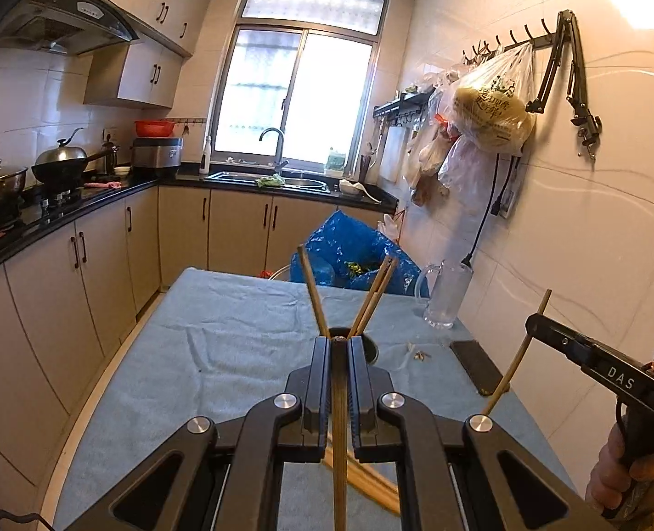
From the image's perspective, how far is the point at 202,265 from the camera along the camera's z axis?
1.664 metres

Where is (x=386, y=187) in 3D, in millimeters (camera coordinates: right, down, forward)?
(397, -530, 1823)

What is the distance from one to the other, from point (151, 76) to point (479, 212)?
1.971 metres

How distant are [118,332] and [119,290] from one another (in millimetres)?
227

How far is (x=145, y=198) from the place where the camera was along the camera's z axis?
1.307m

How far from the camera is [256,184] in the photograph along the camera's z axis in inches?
59.50

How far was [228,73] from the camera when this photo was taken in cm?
175.4

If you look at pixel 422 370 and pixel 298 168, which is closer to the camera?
pixel 422 370

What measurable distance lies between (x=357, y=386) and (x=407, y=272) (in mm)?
875

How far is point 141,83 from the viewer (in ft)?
3.846

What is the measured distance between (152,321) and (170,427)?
0.234m

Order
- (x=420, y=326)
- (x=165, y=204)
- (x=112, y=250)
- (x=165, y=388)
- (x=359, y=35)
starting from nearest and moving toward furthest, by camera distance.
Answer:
(x=165, y=388), (x=420, y=326), (x=112, y=250), (x=165, y=204), (x=359, y=35)

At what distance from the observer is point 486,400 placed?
411 mm

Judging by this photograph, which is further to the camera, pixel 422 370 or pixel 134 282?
pixel 134 282

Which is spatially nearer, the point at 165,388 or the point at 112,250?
the point at 165,388

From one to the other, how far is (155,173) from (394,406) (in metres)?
1.804

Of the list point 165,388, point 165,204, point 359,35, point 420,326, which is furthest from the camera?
point 359,35

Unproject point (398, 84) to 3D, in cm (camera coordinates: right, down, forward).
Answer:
(52.3, -136.7, 176.1)

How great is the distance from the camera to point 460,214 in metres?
0.931

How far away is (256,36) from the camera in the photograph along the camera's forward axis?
5.414 ft

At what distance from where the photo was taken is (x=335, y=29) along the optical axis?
163.6 cm

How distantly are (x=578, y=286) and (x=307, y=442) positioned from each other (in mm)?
635

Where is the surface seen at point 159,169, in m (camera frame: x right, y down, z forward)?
(-1.002, -0.574, 1.401)
